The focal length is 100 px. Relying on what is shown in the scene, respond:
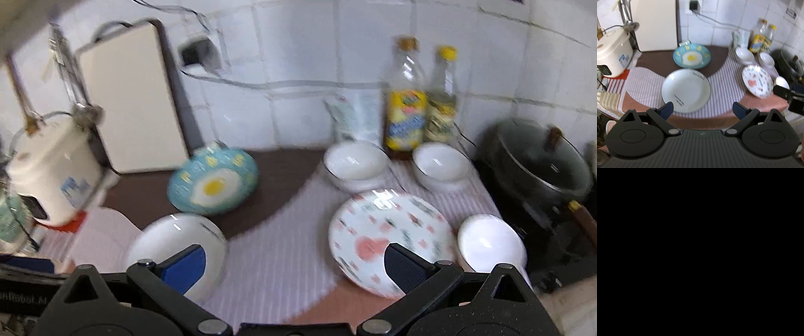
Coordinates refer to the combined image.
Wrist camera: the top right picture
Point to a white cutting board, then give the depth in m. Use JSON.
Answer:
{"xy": [654, 24], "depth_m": 0.371}

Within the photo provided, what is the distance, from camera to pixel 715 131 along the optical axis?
0.063 metres

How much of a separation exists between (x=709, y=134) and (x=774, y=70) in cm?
63.6

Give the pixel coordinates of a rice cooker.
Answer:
(611, 52)

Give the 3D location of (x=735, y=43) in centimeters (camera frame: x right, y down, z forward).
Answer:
(20.3, -23.6, 52.4)

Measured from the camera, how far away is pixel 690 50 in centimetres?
51.0

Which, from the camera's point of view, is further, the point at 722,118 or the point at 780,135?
the point at 722,118

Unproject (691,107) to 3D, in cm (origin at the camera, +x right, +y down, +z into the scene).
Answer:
(-3.4, 8.8, 36.5)

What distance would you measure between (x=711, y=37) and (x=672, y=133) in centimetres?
53.3

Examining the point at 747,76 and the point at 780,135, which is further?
the point at 747,76

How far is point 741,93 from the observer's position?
40.8 cm

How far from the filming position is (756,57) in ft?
1.783

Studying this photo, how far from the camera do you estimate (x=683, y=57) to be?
0.486 m

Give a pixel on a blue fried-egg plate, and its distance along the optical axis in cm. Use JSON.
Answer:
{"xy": [692, 57], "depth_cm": 49.1}

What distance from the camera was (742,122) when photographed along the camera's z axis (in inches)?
2.80

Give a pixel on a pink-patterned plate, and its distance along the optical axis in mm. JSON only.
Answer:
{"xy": [757, 80], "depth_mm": 437}

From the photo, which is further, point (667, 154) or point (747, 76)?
point (747, 76)

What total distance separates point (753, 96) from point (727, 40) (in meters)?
0.335

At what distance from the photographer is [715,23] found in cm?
42.2

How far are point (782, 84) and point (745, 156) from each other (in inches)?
21.95

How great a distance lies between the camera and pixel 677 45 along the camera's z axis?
0.497 metres
